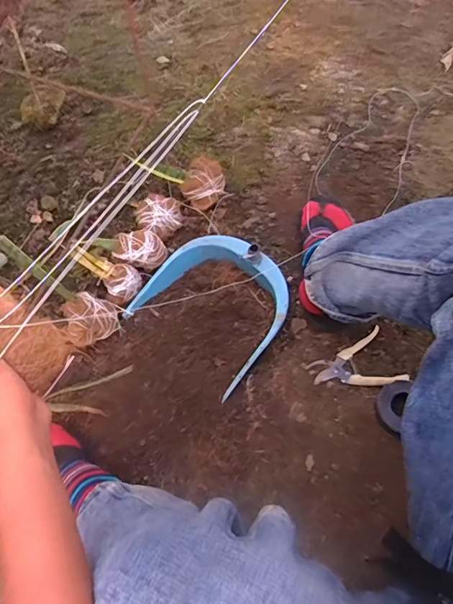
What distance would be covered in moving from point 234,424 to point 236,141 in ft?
2.074

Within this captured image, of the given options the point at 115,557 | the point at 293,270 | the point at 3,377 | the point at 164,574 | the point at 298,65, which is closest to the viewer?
the point at 164,574

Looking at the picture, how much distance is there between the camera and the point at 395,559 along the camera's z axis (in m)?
0.555

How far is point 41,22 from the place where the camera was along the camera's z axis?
4.057ft

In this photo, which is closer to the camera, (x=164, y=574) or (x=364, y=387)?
(x=164, y=574)

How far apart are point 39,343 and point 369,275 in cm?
39.5

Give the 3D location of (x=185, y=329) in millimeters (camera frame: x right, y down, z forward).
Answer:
(-74, 50, 800)

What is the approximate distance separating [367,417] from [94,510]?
1.469ft

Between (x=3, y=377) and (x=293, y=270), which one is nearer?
(x=3, y=377)

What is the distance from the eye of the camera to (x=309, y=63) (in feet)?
3.712

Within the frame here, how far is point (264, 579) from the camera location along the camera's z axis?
24.3cm

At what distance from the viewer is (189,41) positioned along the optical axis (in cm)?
115.7

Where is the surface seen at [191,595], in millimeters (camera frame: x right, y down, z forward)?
(-19, 156, 237)

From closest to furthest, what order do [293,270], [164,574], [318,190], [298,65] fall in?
[164,574] < [293,270] < [318,190] < [298,65]

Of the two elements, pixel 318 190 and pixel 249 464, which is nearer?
pixel 249 464

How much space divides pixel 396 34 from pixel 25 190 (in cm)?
99.9

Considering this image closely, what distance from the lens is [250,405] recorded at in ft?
2.472

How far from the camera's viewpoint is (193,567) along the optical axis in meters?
0.255

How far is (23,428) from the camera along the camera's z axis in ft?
1.195

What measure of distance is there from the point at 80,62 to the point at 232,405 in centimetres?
95.7

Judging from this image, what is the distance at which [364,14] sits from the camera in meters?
1.179

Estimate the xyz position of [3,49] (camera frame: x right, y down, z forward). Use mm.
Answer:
(-577, -652, 1155)

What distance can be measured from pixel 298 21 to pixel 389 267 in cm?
97.6
